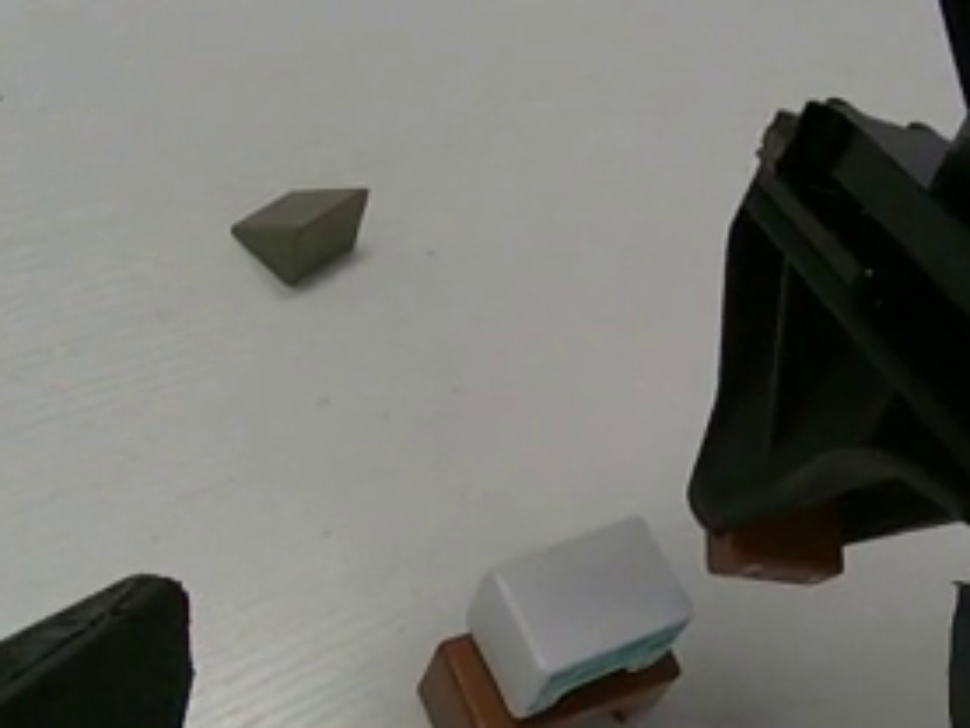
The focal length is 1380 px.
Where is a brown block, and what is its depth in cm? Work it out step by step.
Position in the image: (789, 551)
Opposite edges: (713, 572), (842, 539)
Span in the image = sqrt((842 - 713)**2 + (572 - 539)**2) = 133 px
Physical span ~ 3.1 cm
Depth = focal length * physical span / span in the image = 1380 * 3.1 / 133 = 32.2 cm
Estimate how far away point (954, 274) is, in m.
0.22
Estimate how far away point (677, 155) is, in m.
0.51
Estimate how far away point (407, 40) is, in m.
0.50
